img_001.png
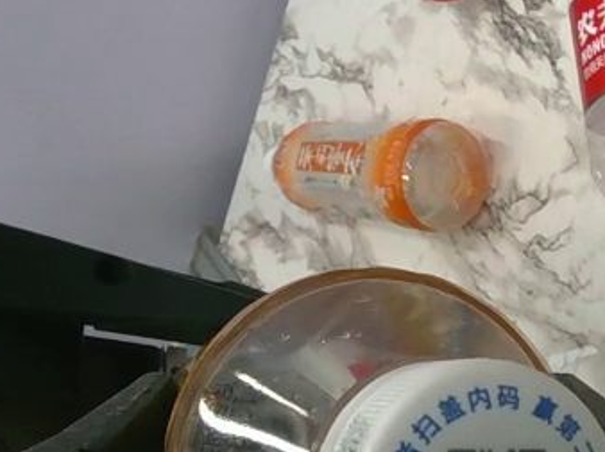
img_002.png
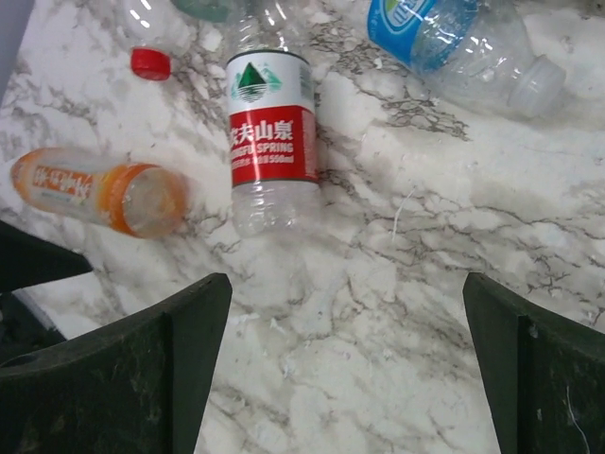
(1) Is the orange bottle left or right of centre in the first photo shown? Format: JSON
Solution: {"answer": "right"}
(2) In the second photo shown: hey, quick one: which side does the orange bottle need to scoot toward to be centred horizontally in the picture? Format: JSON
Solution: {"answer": "right"}
